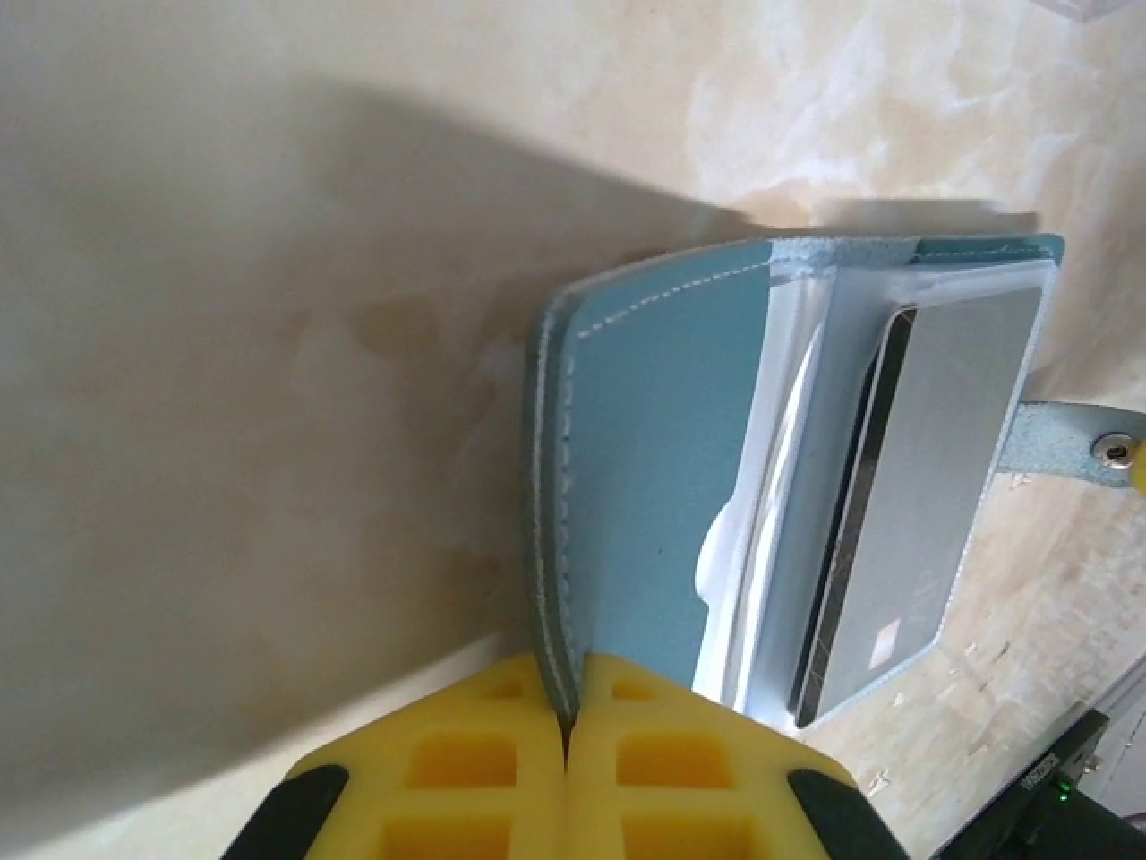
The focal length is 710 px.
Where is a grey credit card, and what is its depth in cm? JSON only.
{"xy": [944, 371], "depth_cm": 12.5}
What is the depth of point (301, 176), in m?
0.066
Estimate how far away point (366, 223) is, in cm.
7.2
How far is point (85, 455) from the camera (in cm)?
6.4
